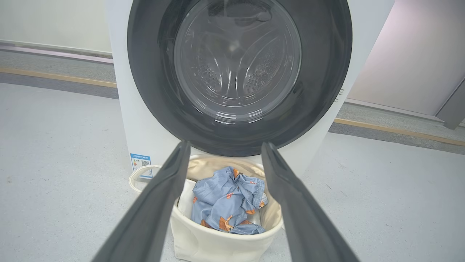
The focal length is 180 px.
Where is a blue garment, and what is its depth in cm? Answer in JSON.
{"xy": [230, 197], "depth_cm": 46.8}
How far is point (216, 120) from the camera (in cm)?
52.3
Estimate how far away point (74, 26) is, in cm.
107.0
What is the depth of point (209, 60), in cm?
45.6
